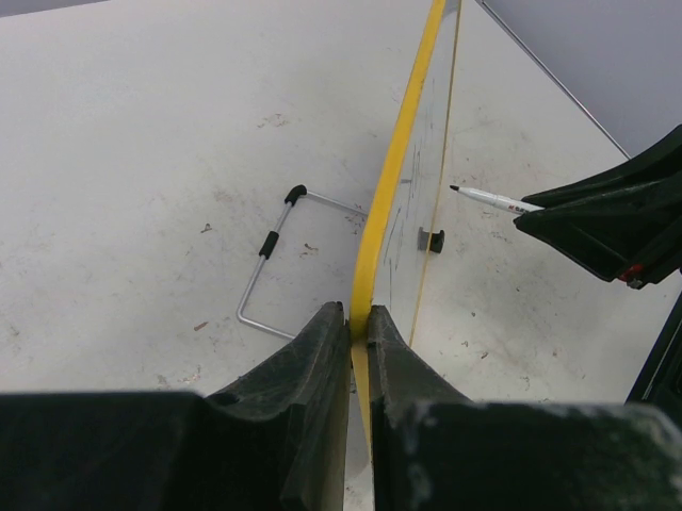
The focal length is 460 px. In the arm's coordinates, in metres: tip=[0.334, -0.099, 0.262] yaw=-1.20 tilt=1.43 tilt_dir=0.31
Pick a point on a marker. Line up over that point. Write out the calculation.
Marker: pixel (499, 201)
Where the gripper would land: (356, 313)
Gap right in the image ≈ 0.145 m
Gap up in the image ≈ 0.154 m
Image right, in the arm's axes = (cos(yaw), sin(yaw)) = (cos(-1.20), sin(-1.20)) = (0.362, -0.932)
Image up, in the arm's axes = (-sin(yaw), cos(yaw)) = (0.932, 0.362)
Move = gap right × image right + gap up × image up = 0.145 × (0.362, -0.932) + 0.154 × (0.932, 0.362) = (0.196, -0.079) m
New position = tip + move = (0.334, -0.099) + (0.196, -0.079) = (0.530, -0.178) m
Distance to move = √(0.196² + (-0.079)²) = 0.211 m
Lined up before moving (within 0.02 m)? 0.211 ≥ 0.02, so no
